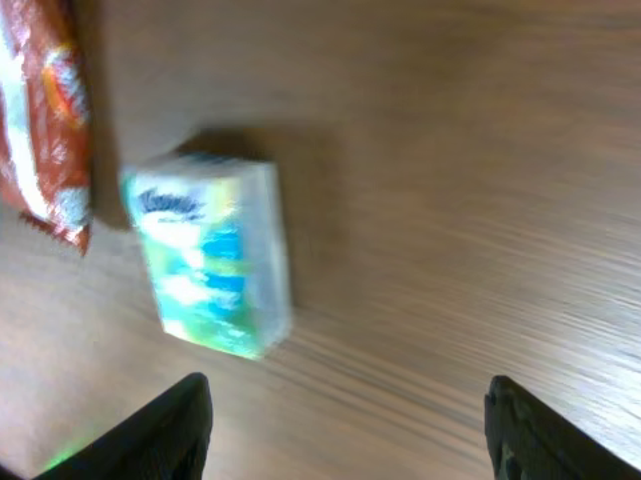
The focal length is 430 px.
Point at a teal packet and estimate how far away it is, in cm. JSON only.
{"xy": [199, 198], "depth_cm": 14.4}
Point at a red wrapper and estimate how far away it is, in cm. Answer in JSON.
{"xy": [7, 40], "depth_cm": 15.4}
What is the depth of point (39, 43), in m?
0.156
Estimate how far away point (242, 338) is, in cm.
16.9
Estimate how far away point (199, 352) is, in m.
0.231
